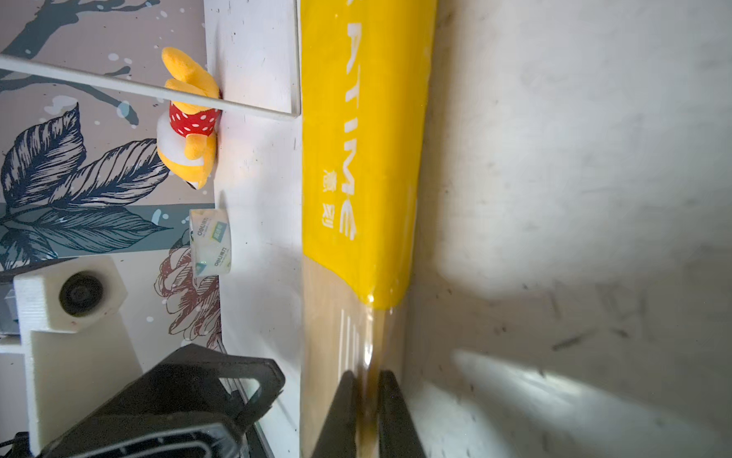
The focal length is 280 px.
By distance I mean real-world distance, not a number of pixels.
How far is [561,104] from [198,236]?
0.458 metres

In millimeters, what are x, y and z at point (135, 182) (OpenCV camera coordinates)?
(-443, -84, 539)

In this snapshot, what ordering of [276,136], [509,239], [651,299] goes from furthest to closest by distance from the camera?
[276,136], [509,239], [651,299]

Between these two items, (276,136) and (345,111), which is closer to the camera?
(345,111)

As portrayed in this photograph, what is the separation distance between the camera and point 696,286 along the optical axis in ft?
0.166

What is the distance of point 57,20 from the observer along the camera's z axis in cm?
47.2

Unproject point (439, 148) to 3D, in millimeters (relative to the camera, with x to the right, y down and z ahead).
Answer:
(25, -26, 95)

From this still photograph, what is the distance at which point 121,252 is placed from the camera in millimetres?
532

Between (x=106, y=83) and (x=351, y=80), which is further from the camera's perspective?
(x=106, y=83)

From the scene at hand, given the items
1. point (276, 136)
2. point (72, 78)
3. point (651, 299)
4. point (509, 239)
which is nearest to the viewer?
point (651, 299)

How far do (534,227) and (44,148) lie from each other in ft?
2.359

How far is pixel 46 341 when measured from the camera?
13.9 centimetres

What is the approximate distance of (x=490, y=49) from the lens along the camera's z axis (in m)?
0.077

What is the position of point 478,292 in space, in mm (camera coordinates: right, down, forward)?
(35, 19, 88)

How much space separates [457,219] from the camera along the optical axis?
0.091 metres

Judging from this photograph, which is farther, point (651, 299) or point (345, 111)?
point (345, 111)

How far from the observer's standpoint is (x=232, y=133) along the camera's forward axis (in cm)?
38.3

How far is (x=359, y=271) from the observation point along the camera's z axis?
9.2 cm

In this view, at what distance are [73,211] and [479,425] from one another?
68.7cm

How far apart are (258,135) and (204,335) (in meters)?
0.516

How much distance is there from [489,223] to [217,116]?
49.9 cm

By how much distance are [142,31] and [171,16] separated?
0.065 metres

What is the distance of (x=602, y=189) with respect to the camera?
2.35 inches
